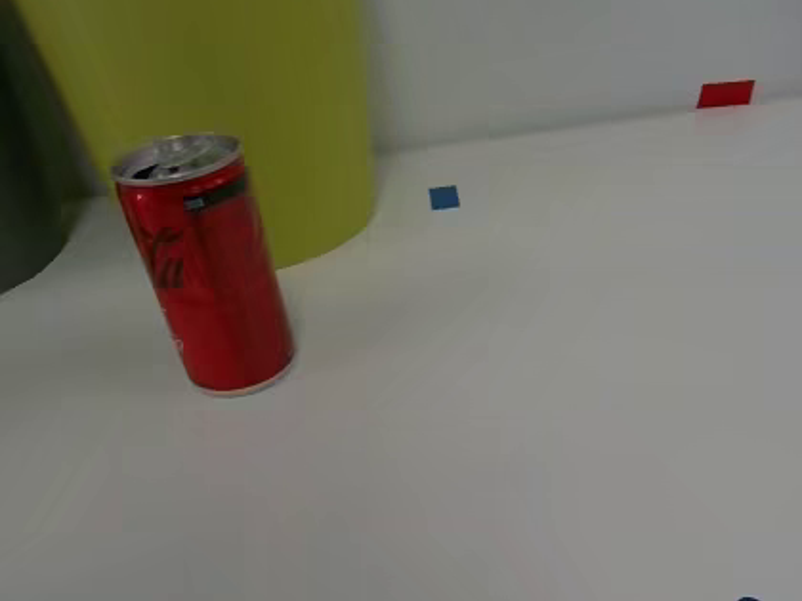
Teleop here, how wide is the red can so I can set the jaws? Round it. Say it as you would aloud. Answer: Five centimetres.
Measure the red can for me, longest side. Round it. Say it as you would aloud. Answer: Eleven centimetres.
